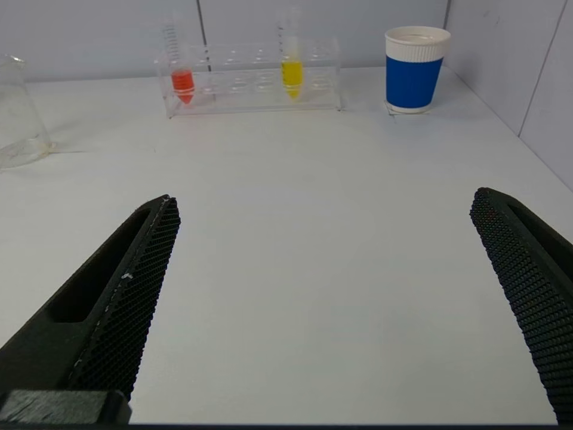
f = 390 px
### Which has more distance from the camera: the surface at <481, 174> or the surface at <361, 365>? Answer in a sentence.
The more distant is the surface at <481, 174>.

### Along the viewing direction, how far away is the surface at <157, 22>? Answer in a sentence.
It's about 25in away.

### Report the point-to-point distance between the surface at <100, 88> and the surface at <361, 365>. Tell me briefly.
approx 24in

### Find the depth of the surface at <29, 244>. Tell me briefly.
Roughly 13in.

